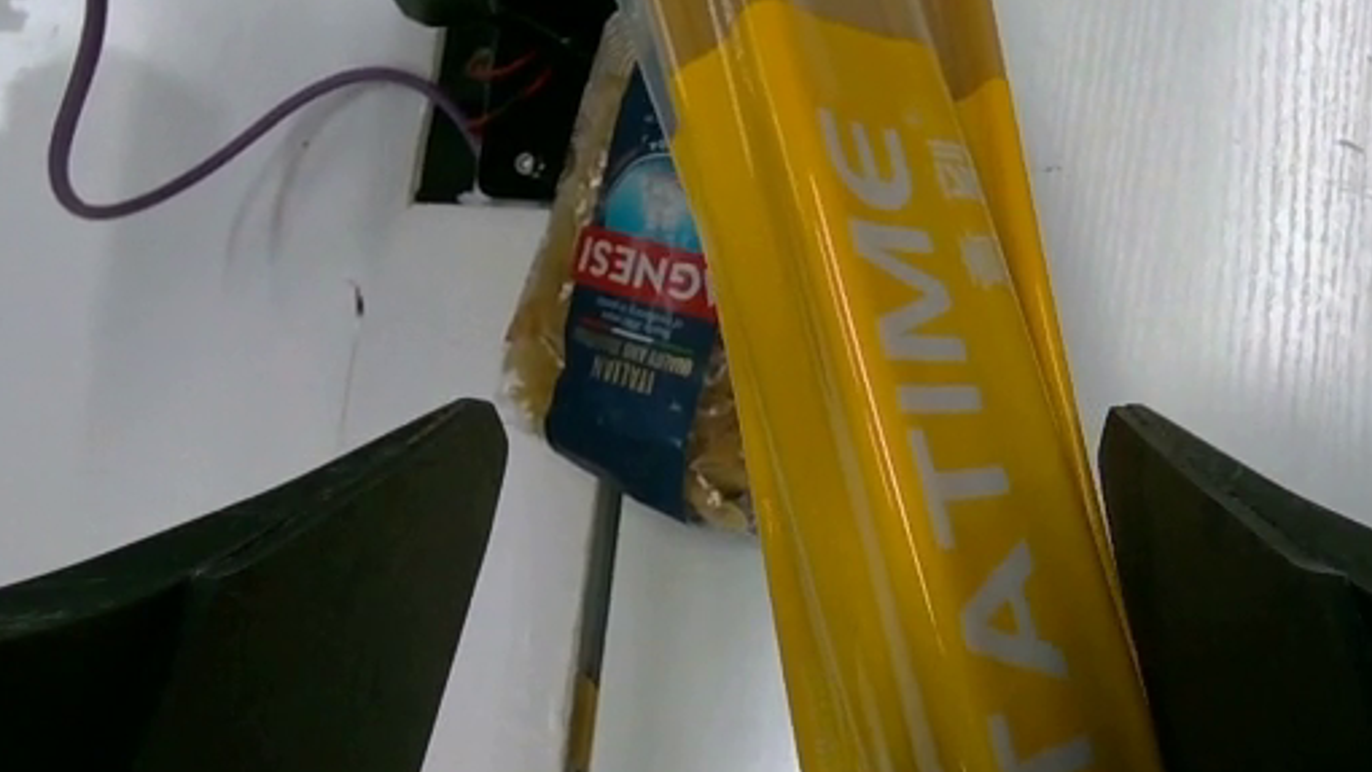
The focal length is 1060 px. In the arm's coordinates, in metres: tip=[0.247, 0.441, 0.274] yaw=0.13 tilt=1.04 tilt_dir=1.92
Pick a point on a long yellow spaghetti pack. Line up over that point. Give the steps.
Long yellow spaghetti pack: at (897, 324)
Spot straight below the gripper: (797, 424)
Gap right in the image ≈ 0.022 m
Gap up in the image ≈ 0.012 m
Image right, in the arm's axes = (cos(yaw), sin(yaw)) = (cos(0.13), sin(0.13)) = (0.992, 0.130)
Image up, in the arm's axes = (-sin(yaw), cos(yaw)) = (-0.130, 0.992)
Move = gap right * image right + gap up * image up = 0.022 * (0.992, 0.130) + 0.012 * (-0.130, 0.992) = (0.020, 0.015) m
Goal = tip + move = (0.247, 0.441) + (0.020, 0.015) = (0.267, 0.456) m
Distance to move = sqrt(0.020^2 + 0.015^2) = 0.025 m
Lined up to begin with (within 0.02 m)? 0.025 >= 0.02, so no
